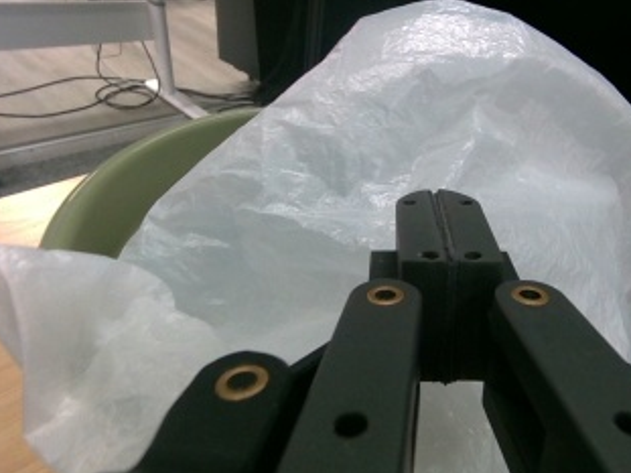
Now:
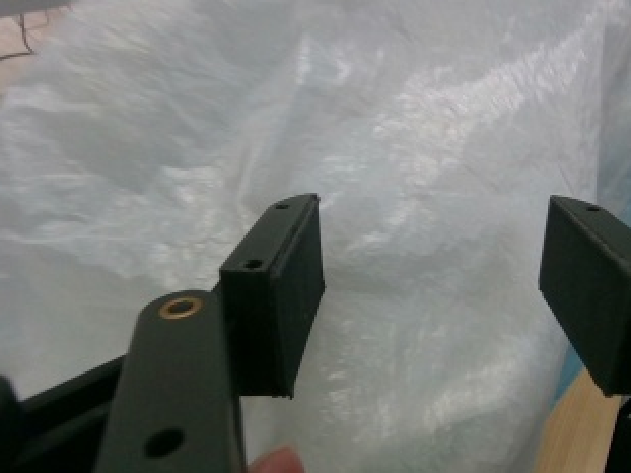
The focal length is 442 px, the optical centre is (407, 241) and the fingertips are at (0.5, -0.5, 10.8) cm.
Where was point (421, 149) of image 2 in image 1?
[542, 209]
